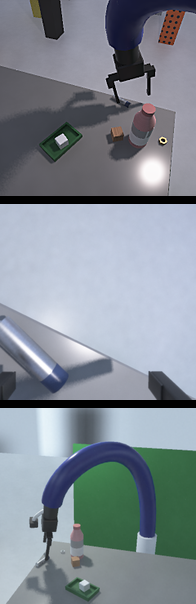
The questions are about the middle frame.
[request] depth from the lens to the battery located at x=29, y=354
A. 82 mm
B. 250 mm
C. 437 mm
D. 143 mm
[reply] D
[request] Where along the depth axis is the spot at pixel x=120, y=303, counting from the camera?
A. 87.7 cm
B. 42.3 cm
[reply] A
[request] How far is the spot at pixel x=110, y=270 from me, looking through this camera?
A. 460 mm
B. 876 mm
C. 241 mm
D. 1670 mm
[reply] B
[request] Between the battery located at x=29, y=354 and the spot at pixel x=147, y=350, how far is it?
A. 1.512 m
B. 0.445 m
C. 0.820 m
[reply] C
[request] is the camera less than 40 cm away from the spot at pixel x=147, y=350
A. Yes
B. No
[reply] B
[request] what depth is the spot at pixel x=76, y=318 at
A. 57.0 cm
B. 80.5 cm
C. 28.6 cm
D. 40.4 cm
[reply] B
